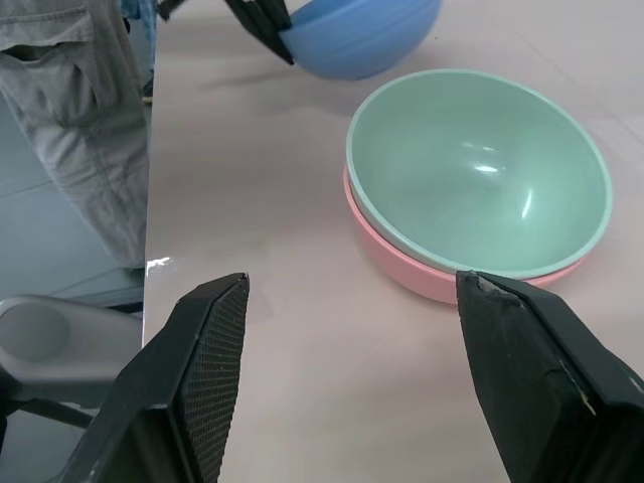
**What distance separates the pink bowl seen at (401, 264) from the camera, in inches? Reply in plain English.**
The pink bowl seen at (401, 264) lies at roughly 7.8 inches from the camera.

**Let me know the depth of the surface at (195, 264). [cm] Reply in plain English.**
The range from the camera to the surface at (195, 264) is 25.1 centimeters.

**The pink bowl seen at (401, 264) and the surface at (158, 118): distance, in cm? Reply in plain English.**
From the pink bowl seen at (401, 264) to the surface at (158, 118) it is 25.3 centimeters.

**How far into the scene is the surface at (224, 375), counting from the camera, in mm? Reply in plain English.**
From the lens, the surface at (224, 375) is about 77 millimeters away.

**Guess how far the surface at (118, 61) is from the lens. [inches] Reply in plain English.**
The camera sees the surface at (118, 61) at a depth of 28.0 inches.

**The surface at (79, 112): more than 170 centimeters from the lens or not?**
nope

